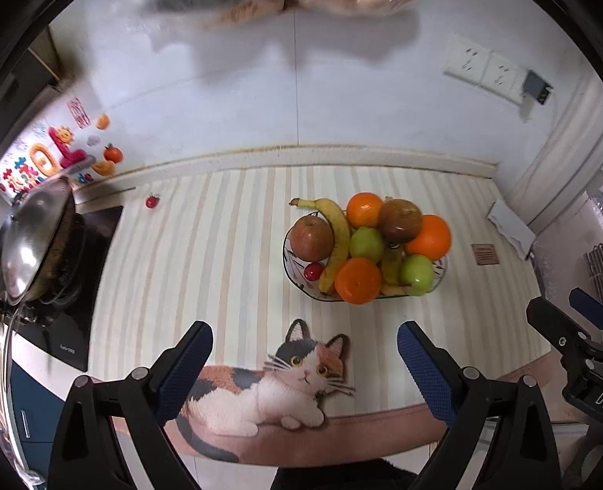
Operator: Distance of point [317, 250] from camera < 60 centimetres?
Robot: yes
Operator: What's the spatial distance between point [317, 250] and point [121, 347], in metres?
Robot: 0.396
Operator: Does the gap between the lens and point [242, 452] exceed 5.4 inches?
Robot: yes
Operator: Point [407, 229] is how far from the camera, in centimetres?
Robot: 30.4
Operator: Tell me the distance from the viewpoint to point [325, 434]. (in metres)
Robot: 0.256
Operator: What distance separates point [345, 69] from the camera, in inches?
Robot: 12.5
